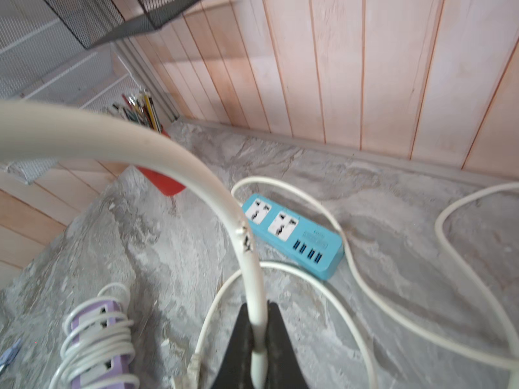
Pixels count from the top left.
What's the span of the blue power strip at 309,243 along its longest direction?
165 millimeters
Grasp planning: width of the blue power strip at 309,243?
55 millimeters
